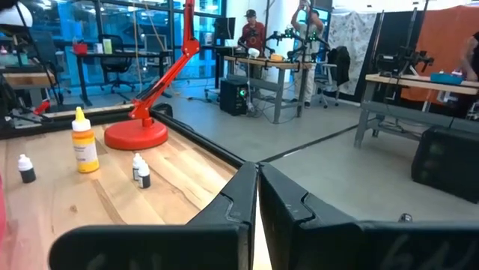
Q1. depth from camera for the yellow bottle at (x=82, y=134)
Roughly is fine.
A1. The distance from the camera to the yellow bottle at (x=82, y=134) is 426 mm.

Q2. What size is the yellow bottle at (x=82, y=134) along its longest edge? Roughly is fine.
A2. Judging from the image, the yellow bottle at (x=82, y=134) is about 118 mm long.

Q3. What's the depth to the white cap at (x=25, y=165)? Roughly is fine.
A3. The distance from the camera to the white cap at (x=25, y=165) is 401 mm.

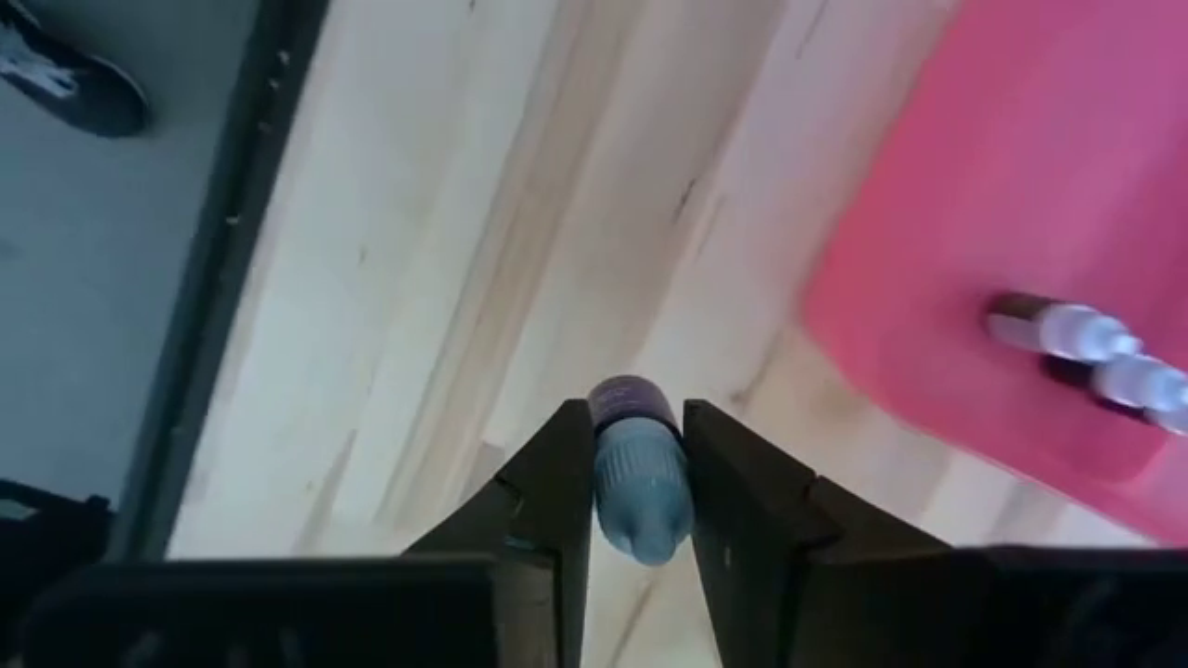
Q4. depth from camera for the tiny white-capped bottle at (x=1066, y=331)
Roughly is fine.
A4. The distance from the camera to the tiny white-capped bottle at (x=1066, y=331) is 192 mm.

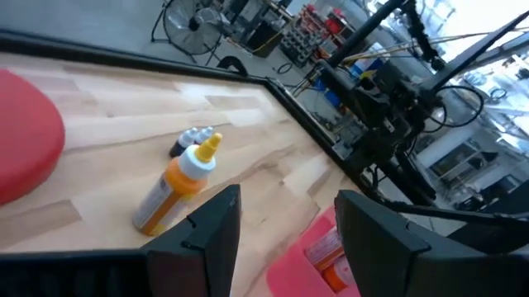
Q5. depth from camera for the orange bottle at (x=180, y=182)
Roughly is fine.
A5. The distance from the camera to the orange bottle at (x=180, y=182) is 220 mm.

